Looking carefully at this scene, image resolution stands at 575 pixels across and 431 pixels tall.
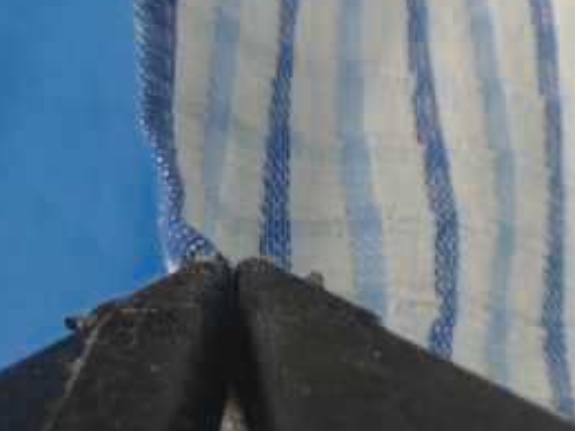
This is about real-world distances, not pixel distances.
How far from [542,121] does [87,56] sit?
0.289 ft

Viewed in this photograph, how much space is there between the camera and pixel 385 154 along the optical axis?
0.266 meters

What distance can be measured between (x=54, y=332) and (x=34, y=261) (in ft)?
0.047

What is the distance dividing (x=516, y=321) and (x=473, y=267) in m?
0.012

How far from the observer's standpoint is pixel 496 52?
271mm

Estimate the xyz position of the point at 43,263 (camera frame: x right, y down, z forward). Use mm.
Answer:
(-47, 9, 275)

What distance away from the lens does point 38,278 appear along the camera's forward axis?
0.275 m

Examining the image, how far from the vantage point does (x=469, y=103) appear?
0.269 meters

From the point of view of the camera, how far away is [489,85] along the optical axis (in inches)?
10.62

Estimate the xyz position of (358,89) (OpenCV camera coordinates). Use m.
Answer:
(0.013, -0.023, 0.269)

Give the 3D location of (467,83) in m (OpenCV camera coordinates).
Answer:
(0.033, -0.024, 0.270)

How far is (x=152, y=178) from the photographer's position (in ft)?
0.906

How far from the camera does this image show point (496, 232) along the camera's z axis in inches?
10.34

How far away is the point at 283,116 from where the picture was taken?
0.265 meters

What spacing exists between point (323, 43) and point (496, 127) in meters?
0.036

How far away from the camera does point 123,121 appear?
279mm
